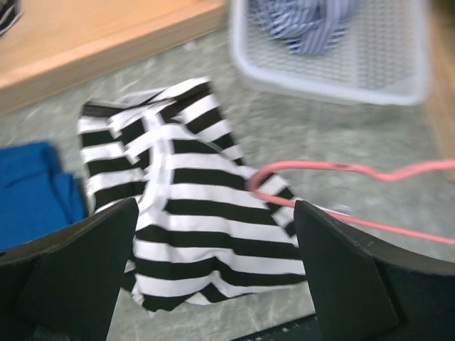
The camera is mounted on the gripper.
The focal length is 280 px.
The white basket near column 378, row 65 sideways from the fingers: how far in inches? Format: JSON Count right as positive.
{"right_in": 9.2}
Please say if the blue cloth near column 40, row 198 is on the left or right of the tool. Format: JSON
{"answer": "left"}
In gripper-forward terms, how far away is the white basket near column 378, row 65 from the tips in inches? Format: JSON
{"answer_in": 12.5}
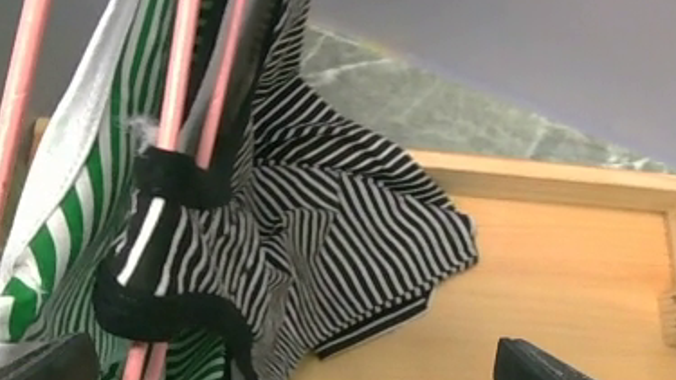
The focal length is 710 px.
The green-and-white striped garment near column 42, row 303 sideways from the fingers: how far in inches? Format: JSON Count right as positive.
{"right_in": -2.0}
